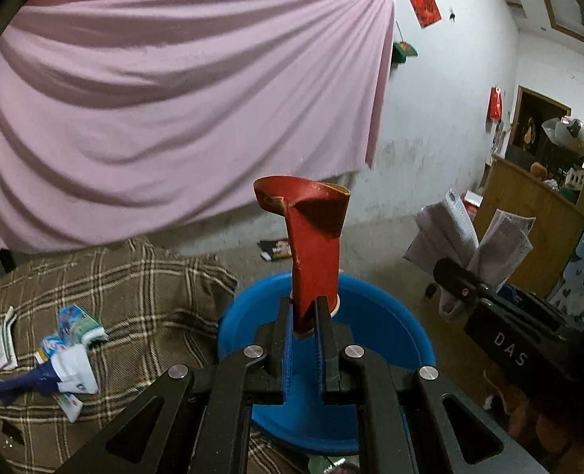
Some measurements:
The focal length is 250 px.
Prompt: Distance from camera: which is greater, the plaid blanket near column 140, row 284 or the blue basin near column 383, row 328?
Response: the blue basin

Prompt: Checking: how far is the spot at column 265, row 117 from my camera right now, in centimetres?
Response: ~82.0 cm

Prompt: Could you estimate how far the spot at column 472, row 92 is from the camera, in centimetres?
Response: ~140.8 cm

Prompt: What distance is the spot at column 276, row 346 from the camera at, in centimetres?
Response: ~7.6 cm

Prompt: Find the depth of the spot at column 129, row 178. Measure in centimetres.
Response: ~66.1 cm

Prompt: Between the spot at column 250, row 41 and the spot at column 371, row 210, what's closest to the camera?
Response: the spot at column 250, row 41

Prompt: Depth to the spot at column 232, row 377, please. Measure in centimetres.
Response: ~6.1 cm

